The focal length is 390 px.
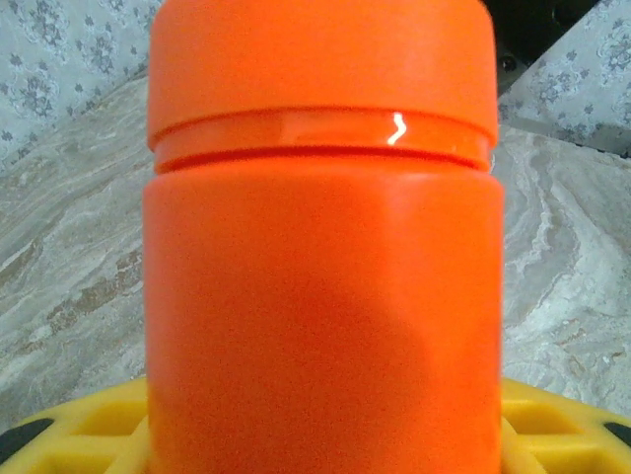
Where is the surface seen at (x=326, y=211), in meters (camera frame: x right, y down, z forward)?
(0.001, -0.003, 0.044)

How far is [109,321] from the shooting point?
13.18 inches

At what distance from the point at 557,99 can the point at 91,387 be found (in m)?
0.672

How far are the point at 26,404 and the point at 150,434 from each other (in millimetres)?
320

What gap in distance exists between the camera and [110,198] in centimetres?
42.2

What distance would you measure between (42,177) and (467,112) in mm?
515

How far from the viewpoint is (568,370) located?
1.073 ft

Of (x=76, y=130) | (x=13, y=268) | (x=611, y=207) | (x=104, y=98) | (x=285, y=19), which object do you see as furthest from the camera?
(x=104, y=98)

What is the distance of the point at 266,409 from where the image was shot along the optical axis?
47mm

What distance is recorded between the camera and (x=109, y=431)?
0.068 m

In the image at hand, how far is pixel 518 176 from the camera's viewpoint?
480 mm

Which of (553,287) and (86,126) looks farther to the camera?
(86,126)

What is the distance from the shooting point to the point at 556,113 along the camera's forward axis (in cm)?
57.8

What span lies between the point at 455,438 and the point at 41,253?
0.435 metres

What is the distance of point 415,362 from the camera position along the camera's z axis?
4.7 centimetres

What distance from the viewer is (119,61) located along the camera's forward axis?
57.3 centimetres

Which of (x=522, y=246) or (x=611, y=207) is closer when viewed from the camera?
(x=522, y=246)

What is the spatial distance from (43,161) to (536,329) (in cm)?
56.3

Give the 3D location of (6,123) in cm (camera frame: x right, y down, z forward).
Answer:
(-36.9, -13.4, 45.0)

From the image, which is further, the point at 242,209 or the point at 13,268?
the point at 13,268

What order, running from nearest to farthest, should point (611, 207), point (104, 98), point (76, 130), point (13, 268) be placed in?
point (13, 268)
point (611, 207)
point (76, 130)
point (104, 98)

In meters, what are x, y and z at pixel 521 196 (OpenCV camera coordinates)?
(0.239, -0.049, 0.458)

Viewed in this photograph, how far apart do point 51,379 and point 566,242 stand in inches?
19.84
